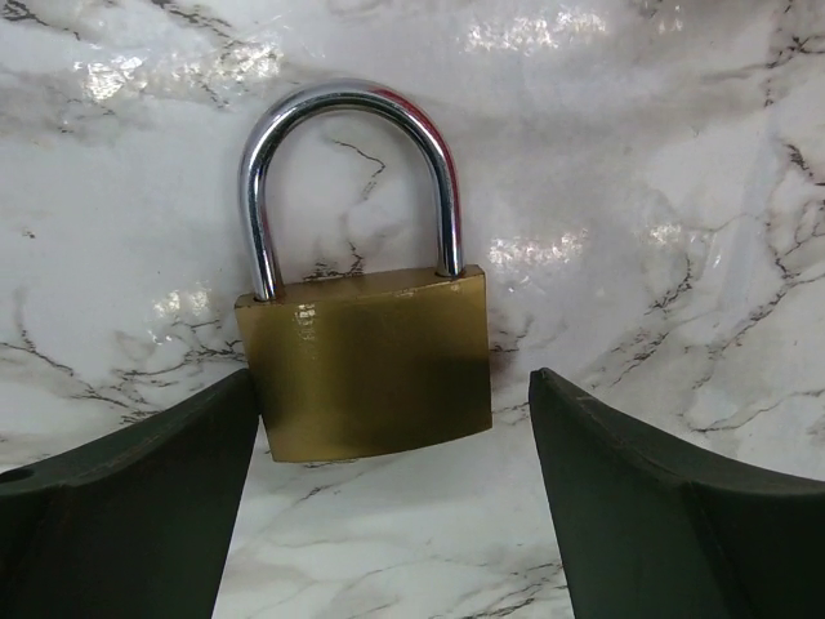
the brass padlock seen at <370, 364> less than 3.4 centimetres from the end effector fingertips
yes
